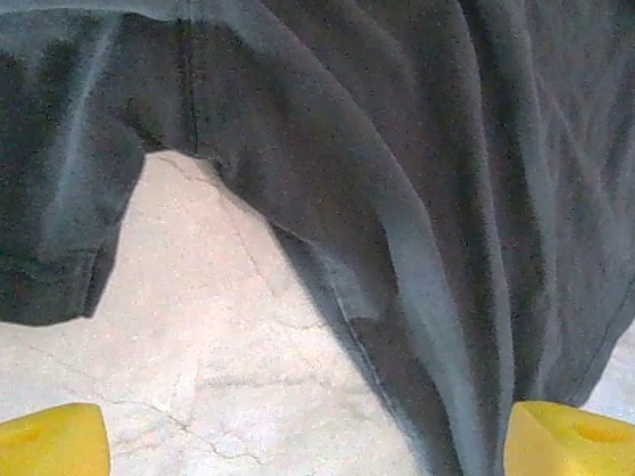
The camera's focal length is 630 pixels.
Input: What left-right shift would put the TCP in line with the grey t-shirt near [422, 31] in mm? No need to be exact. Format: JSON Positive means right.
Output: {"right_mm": 55}
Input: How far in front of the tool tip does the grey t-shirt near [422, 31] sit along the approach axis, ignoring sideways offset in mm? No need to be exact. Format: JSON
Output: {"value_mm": 221}
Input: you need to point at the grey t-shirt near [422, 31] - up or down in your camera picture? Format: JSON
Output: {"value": "up"}
